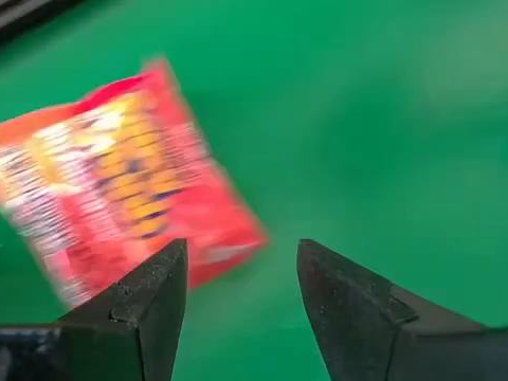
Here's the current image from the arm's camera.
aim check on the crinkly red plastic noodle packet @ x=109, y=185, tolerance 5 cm no
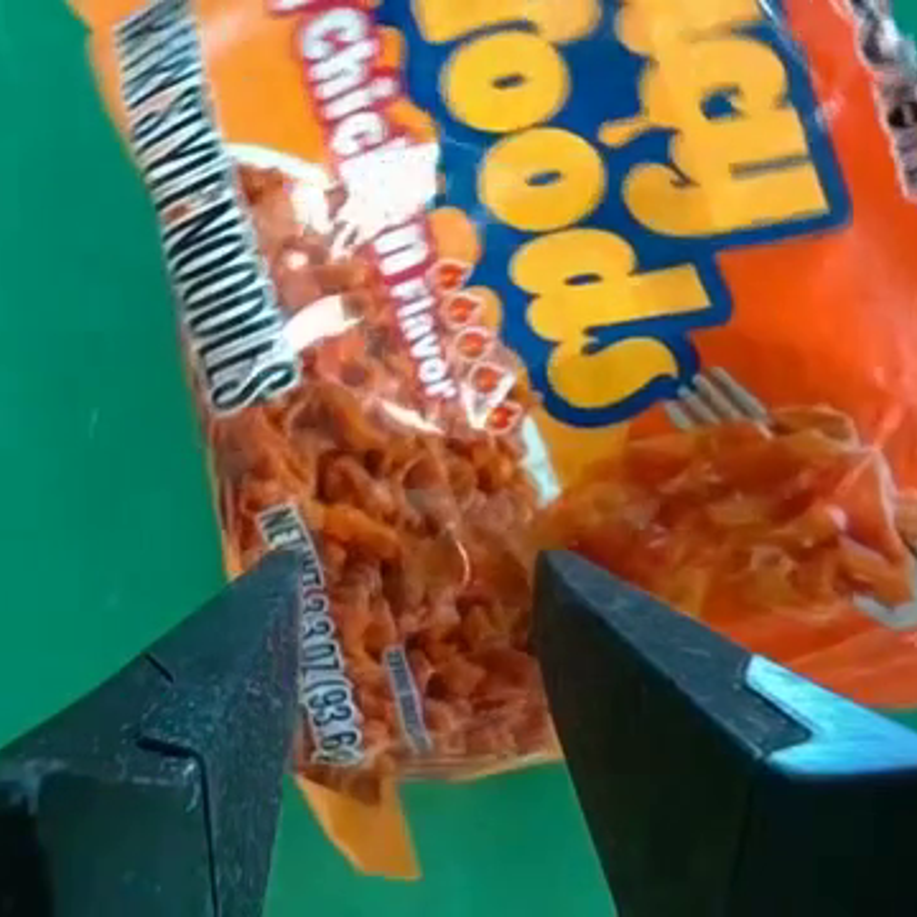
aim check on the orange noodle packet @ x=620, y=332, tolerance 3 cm no
